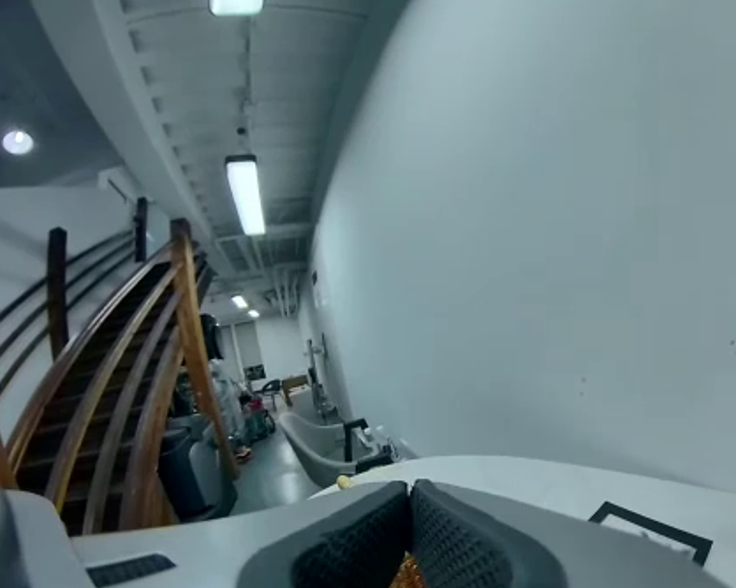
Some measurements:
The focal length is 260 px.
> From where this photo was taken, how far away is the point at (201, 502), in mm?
Roughly 1376mm from the viewpoint.
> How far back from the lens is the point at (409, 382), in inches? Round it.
43in from the camera.
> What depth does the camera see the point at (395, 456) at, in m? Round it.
That's 1.02m.
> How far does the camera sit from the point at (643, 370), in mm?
Roughly 260mm from the viewpoint.
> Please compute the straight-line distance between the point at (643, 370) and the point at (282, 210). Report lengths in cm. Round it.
About 342cm.
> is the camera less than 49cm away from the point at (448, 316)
nope
